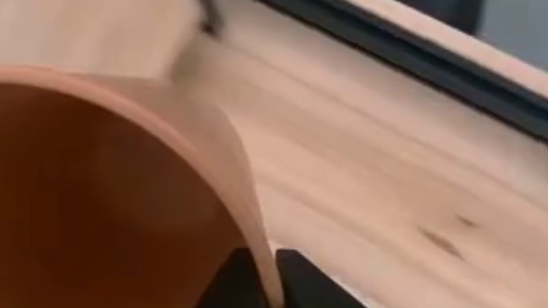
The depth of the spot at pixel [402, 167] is three hundred sixty-two millimetres.
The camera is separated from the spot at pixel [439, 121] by three hundred sixty-four millimetres.
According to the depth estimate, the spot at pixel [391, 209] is three hundred fifty-eight millimetres from the camera.
